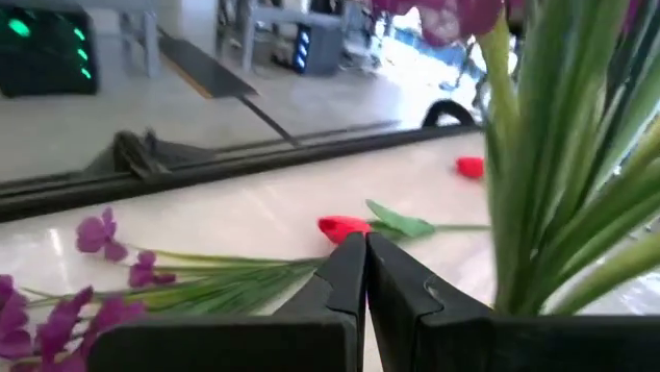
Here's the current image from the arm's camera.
depth reading for point (188, 139) (feet): 6.9
more remote of point (453, 319) and point (308, 108): point (308, 108)
point (186, 41) observed depth (feet): 12.3
depth of point (81, 189) (feet): 1.0
viewer distance to point (269, 68) (feet): 12.3
point (391, 44) range from camera (feet): 16.2
